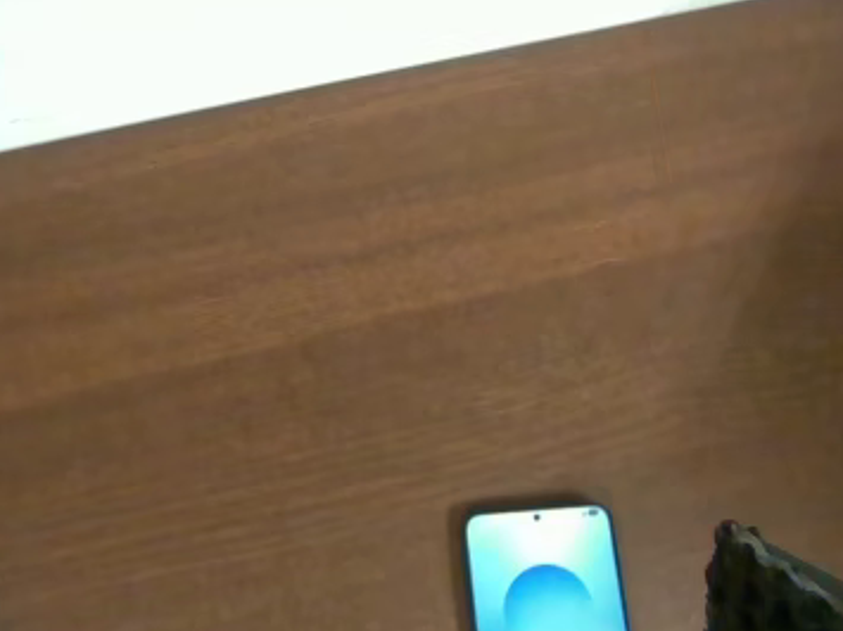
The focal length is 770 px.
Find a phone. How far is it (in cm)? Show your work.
Position in the image: (544, 565)
Edges: (477, 630), (625, 616)
Size in pixels = sqrt((625 - 477)**2 + (630 - 616)**2) = 149 px
Actual size ~ 7.3 cm
Distance from the camera = focal length * actual size / size in pixels = 770 * 7.3 / 149 = 37.7 cm
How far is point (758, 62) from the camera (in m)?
0.475
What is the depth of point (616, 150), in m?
0.455
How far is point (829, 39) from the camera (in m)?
0.482
